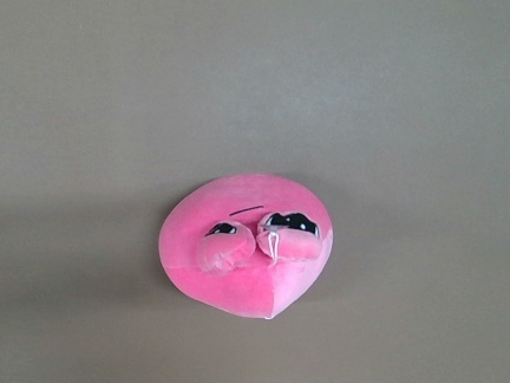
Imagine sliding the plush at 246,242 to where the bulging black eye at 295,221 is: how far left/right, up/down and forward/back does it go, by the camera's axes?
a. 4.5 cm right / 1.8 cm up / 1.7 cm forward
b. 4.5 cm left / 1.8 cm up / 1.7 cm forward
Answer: a. 4.5 cm right / 1.8 cm up / 1.7 cm forward
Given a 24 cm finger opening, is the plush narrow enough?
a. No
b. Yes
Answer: b. Yes
